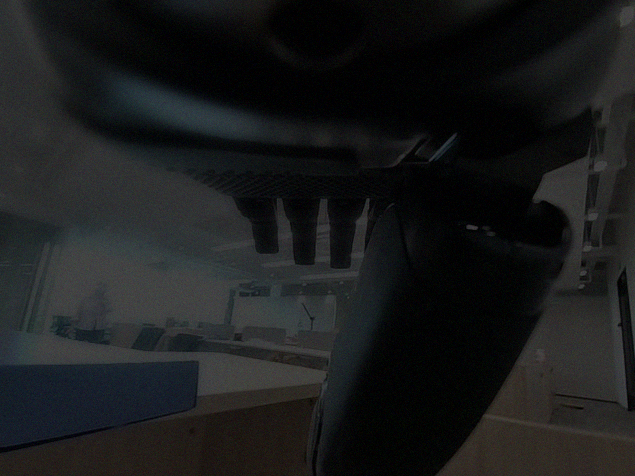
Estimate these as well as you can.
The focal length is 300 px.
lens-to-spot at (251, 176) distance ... 77 mm.
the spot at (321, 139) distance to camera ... 54 mm.
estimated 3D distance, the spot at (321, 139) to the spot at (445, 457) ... 76 mm.
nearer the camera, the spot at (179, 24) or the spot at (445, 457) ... The spot at (179, 24).
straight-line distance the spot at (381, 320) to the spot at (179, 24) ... 58 mm.
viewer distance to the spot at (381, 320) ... 62 mm.
